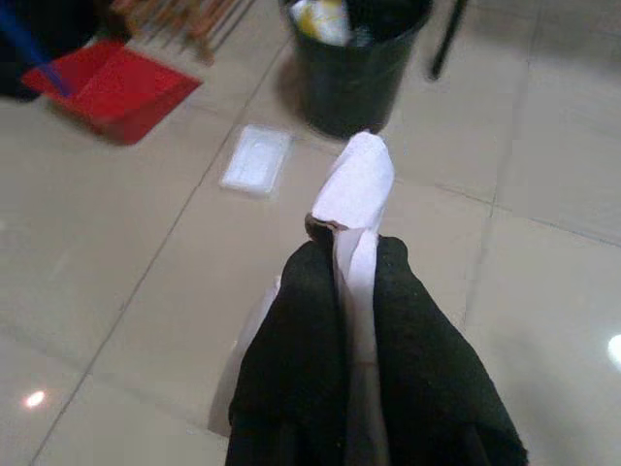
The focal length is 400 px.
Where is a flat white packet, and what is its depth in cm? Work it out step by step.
Location: (257, 160)
Edge pixels: (233, 151), (280, 170)
Span in the image = sqrt((280 - 233)^2 + (170 - 151)^2) = 51 px
Real span ≈ 11.4 cm
Distance = focal length * real span / span in the image = 400 * 11.4 / 51 = 89.4 cm
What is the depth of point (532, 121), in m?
0.87
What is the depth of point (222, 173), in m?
0.84
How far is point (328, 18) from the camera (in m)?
0.76
